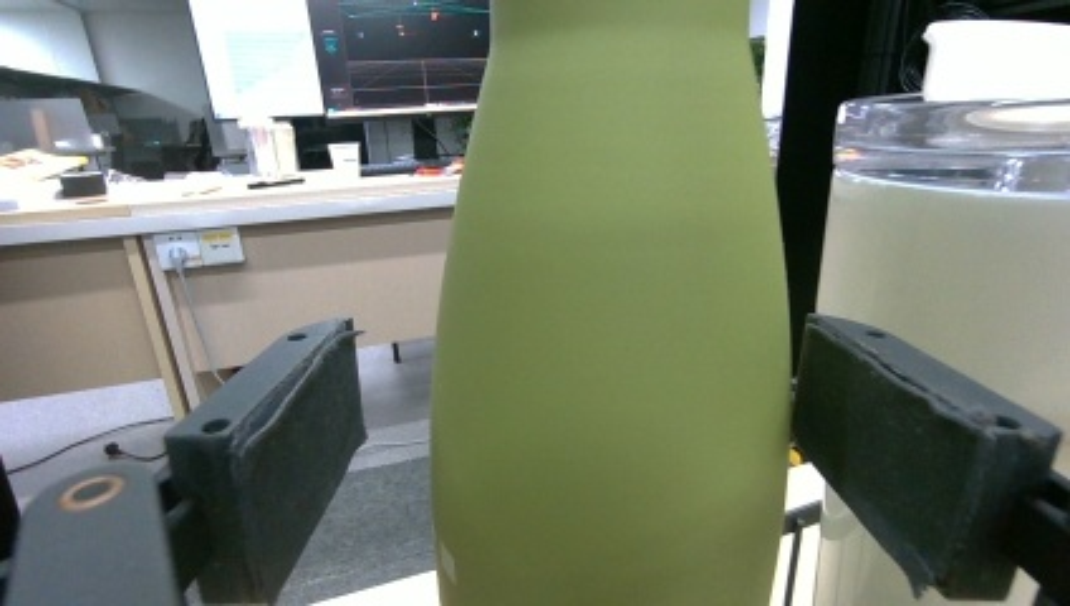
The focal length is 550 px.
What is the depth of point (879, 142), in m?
0.133
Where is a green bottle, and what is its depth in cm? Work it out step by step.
Position in the image: (611, 390)
Endpoints: (442, 302), (786, 302)
Span in the image = 786 - 442 = 344 px
Physical span: about 5.2 cm
Depth = focal length * physical span / span in the image = 550 * 5.2 / 344 = 8.3 cm
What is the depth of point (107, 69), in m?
3.713
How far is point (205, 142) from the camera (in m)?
3.810
